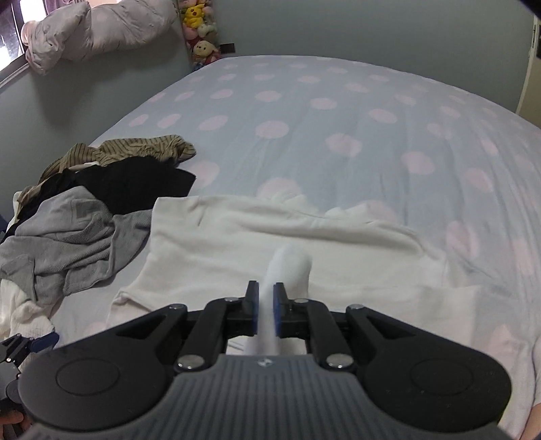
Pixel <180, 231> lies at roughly 0.333 m from the camera.
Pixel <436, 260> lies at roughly 0.280 m from the camera.
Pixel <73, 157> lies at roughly 0.438 m from the camera.
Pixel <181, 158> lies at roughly 0.458 m from the camera.
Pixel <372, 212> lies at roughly 0.345 m from the camera.
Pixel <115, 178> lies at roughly 0.380 m from the camera.
